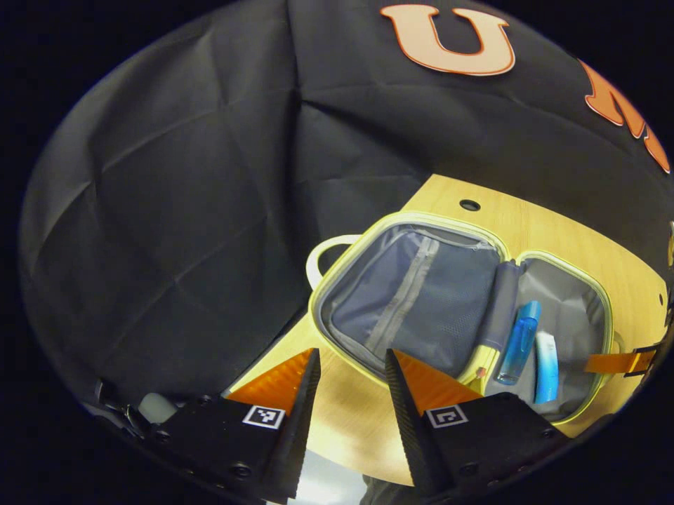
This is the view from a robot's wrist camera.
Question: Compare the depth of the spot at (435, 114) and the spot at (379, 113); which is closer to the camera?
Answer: the spot at (435, 114)

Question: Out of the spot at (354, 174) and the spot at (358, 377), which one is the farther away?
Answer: the spot at (354, 174)

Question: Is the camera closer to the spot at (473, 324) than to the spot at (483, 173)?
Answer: yes

